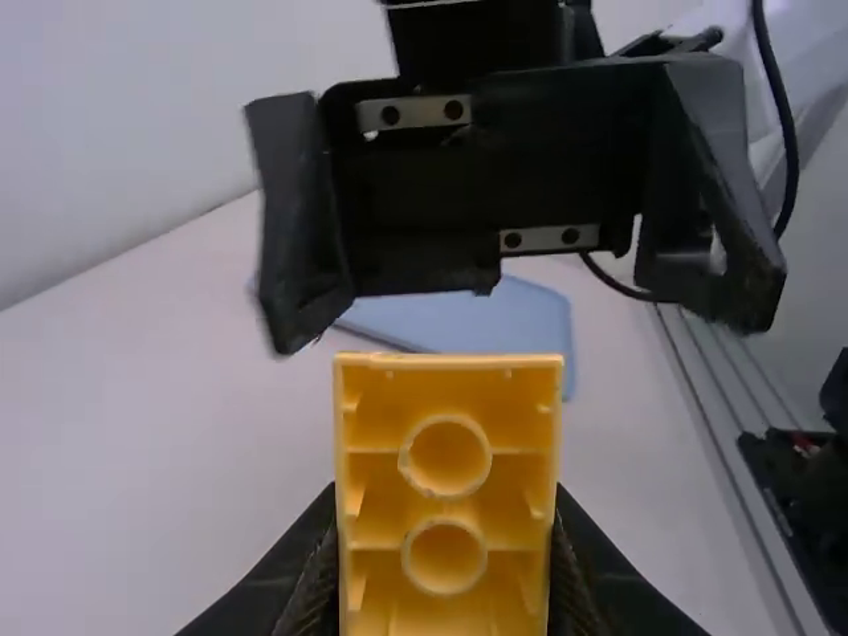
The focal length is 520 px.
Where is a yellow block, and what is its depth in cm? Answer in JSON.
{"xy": [448, 437], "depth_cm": 8.1}
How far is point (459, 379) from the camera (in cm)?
8.0
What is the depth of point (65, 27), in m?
0.450
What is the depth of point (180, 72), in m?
0.609
